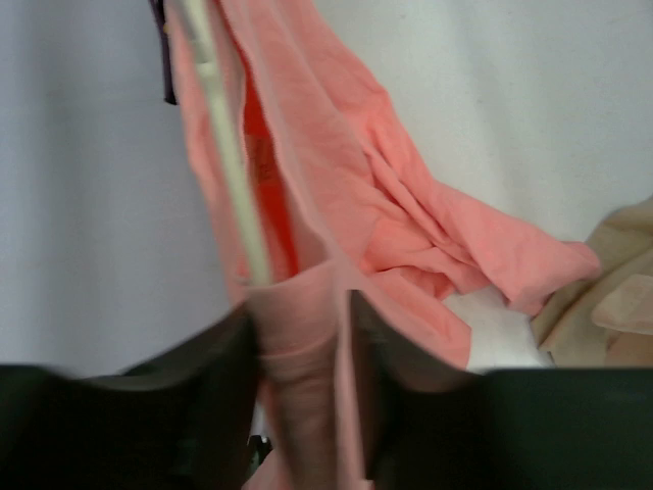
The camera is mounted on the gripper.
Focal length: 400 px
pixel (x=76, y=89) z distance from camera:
49 cm.
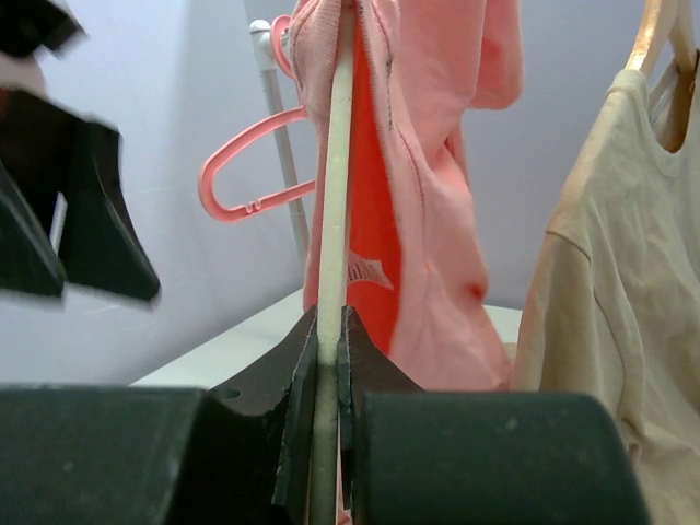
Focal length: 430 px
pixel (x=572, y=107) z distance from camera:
62 cm.
